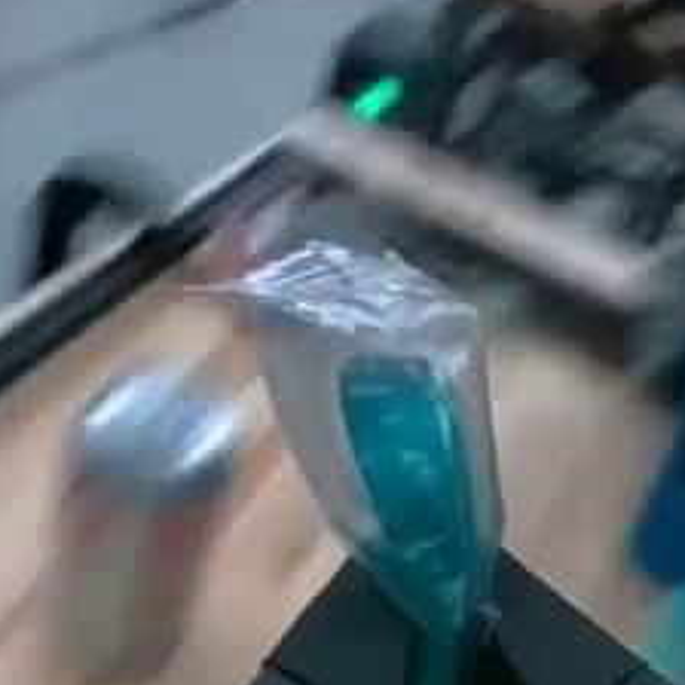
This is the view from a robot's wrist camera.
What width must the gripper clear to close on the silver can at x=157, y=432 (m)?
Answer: around 0.055 m
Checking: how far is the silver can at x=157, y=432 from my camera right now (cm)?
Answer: around 35.3 cm
